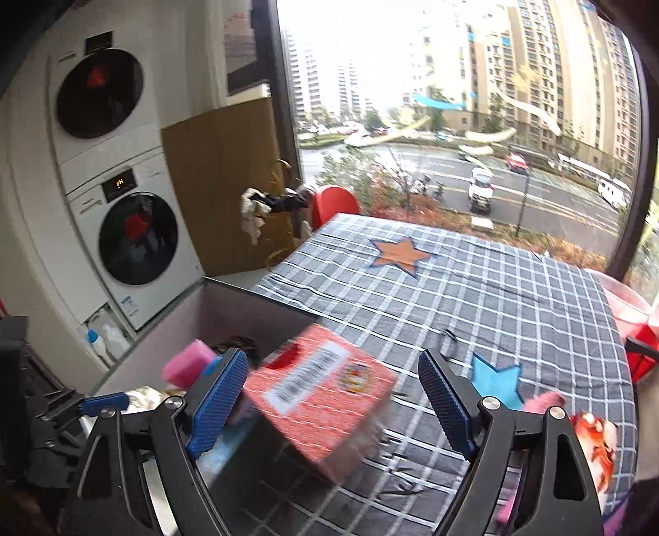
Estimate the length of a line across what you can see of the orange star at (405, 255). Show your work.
Actual size ~ 10.9 cm
Edges: (376, 248), (425, 260)
Size in pixels = sqrt((425 - 376)**2 + (260 - 248)**2) = 50 px
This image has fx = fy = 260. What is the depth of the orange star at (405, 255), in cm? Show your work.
Depth = focal length * actual size / size in pixels = 260 * 10.9 / 50 = 56.7 cm
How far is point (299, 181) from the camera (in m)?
1.285
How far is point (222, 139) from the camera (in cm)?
103.2
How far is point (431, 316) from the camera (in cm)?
38.1
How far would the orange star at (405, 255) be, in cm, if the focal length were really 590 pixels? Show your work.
Depth = focal length * actual size / size in pixels = 590 * 10.9 / 50 = 128.6 cm
